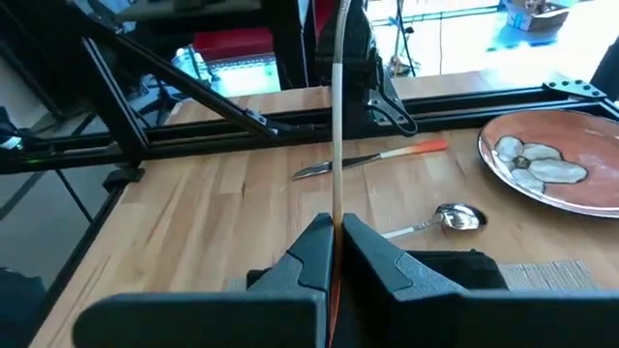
1. If the spoon seen at column 458, row 217 were shoved to the right across the picture, would it head toward the middle or the edge?
the edge
2. With a left-right mirroring error, which side of the gripper would the spoon seen at column 458, row 217 show up on in the camera image, right or left?
left
